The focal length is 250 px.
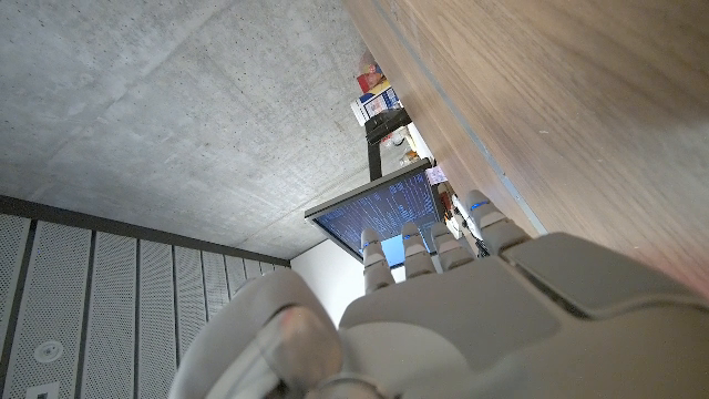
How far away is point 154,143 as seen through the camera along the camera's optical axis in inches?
43.27

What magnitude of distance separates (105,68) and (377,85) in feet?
3.16

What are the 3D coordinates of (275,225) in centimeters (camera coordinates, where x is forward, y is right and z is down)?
(200.2, -65.6, 10.3)

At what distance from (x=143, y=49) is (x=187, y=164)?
52.9 centimetres

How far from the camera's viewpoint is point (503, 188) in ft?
0.92

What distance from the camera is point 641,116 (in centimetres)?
10.6

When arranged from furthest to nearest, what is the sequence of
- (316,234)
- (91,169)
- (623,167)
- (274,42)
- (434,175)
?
(316,234) > (91,169) > (274,42) > (434,175) > (623,167)

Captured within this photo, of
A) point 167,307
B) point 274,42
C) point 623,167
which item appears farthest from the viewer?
point 167,307

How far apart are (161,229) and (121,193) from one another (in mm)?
376

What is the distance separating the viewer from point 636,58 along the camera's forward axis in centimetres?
9.8

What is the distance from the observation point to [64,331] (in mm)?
1018

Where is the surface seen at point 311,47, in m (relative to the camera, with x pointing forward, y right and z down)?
(1.006, -0.180, -0.620)

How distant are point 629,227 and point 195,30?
114.1 centimetres

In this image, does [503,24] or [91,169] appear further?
[91,169]

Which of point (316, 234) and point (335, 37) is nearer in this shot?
point (335, 37)

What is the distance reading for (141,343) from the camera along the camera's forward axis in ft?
4.00

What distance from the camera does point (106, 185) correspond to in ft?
3.88

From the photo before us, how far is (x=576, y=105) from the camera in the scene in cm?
13.5

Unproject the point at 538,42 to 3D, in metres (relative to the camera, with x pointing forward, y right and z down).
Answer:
(0.139, 0.104, -0.088)

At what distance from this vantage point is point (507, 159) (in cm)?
23.9

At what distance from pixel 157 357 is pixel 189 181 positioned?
84.6cm

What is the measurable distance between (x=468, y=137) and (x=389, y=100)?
2.651 feet

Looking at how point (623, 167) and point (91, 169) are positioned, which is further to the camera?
point (91, 169)
